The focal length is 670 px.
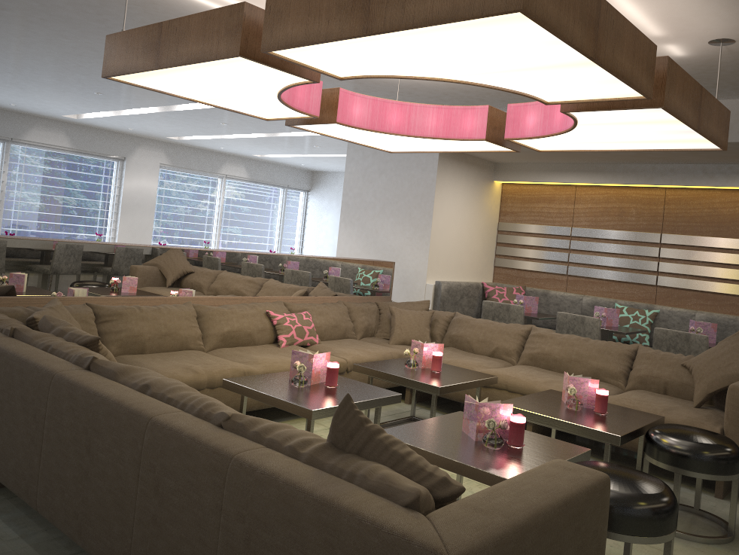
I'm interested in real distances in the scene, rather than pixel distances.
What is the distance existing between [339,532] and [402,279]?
17.6ft

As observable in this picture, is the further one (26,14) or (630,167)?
(630,167)

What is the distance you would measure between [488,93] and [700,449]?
3316 millimetres

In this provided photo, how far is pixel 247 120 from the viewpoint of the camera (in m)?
8.10

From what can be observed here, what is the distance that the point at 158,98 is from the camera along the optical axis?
7208 mm

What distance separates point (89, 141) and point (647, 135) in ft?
30.1

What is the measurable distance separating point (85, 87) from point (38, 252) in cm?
397

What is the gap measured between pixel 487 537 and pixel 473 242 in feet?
19.4

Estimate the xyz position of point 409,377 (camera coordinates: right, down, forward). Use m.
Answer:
(0.23, 0.59, 3.97)

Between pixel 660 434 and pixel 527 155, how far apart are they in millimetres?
3849

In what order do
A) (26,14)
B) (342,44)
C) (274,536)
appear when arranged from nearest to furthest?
(274,536), (342,44), (26,14)

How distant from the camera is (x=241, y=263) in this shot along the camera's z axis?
484cm

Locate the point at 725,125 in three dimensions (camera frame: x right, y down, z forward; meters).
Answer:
(1.96, -0.84, 3.61)

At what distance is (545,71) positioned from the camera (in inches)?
97.6

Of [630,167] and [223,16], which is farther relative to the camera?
[630,167]

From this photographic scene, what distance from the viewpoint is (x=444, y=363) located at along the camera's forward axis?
15.8ft

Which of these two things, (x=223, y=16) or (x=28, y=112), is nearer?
(x=223, y=16)

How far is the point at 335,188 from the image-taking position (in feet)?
44.9

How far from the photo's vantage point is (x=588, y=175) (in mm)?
6665

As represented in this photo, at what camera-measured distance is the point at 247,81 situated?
3.20 metres

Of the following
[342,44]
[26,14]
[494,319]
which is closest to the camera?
[342,44]

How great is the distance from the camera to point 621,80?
247 cm

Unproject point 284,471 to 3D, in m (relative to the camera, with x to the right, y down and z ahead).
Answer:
(-0.21, 0.46, 1.65)
